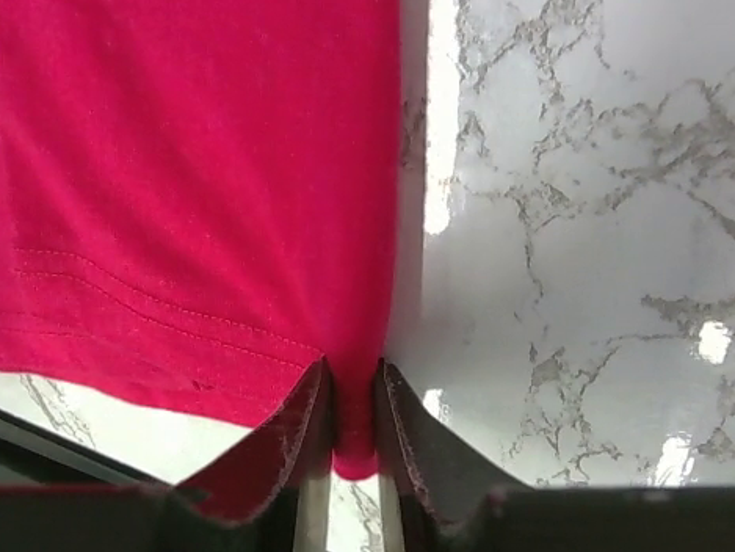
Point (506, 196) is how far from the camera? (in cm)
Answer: 11.8
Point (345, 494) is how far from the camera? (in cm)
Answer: 17.9
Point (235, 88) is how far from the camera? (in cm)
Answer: 12.8
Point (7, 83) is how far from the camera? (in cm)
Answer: 15.3
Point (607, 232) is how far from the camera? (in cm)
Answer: 11.2
